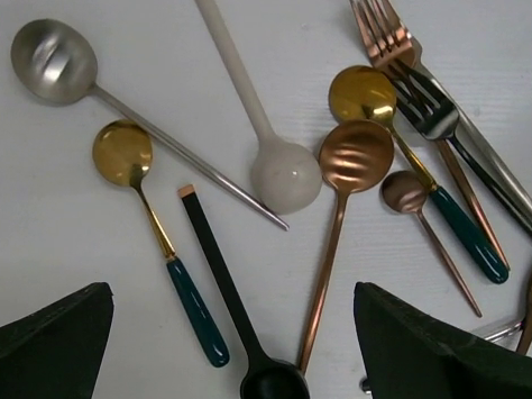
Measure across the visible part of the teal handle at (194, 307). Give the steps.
Real span ≈ 8.1 cm
Endpoints: (170, 259), (223, 364)
Span in the image = √((223 − 170)² + (364 − 259)²) = 118 px
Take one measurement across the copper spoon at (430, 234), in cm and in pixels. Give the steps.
Real span ≈ 11.1 cm
Endpoints: (391, 175), (475, 301)
Span in the image = √((475 − 391)² + (301 − 175)²) = 151 px
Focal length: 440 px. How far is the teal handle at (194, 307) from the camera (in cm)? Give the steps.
Distance from the camera = focal length × real span / span in the image = 440 × 8.1 / 118 = 30.2 cm
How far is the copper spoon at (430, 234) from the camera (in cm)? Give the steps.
Distance from the camera = focal length × real span / span in the image = 440 × 11.1 / 151 = 32.3 cm
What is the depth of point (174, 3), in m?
0.291
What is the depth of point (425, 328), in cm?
9.8
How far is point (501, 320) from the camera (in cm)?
31.8
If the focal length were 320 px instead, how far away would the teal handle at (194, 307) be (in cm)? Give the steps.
Distance from the camera = focal length × real span / span in the image = 320 × 8.1 / 118 = 22.0 cm
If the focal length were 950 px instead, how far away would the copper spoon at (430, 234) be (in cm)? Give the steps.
Distance from the camera = focal length × real span / span in the image = 950 × 11.1 / 151 = 69.8 cm
